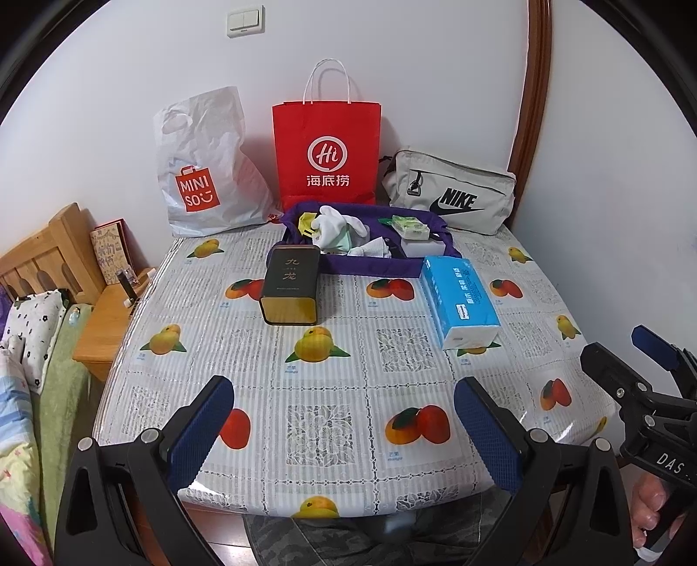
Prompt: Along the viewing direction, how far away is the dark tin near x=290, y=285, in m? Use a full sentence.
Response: In camera coordinates, the dark tin near x=290, y=285 has a depth of 0.365 metres.

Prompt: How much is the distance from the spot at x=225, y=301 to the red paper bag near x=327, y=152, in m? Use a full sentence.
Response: The distance of the spot at x=225, y=301 from the red paper bag near x=327, y=152 is about 0.371 metres.

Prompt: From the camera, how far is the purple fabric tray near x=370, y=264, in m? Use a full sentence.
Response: By my estimate, the purple fabric tray near x=370, y=264 is 0.462 metres from the camera.

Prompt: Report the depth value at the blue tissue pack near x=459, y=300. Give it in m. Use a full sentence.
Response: In this image, the depth of the blue tissue pack near x=459, y=300 is roughly 0.364 metres.

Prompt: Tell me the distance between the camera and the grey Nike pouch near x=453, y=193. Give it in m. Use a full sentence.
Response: In this image, the depth of the grey Nike pouch near x=453, y=193 is roughly 0.563 metres.

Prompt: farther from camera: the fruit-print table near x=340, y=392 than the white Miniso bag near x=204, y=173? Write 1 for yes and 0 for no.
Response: 0

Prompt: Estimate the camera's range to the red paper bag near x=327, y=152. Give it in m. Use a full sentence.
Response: The distance from the camera to the red paper bag near x=327, y=152 is 0.511 metres.

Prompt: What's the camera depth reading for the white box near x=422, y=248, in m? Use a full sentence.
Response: The white box near x=422, y=248 sits 0.501 metres from the camera.

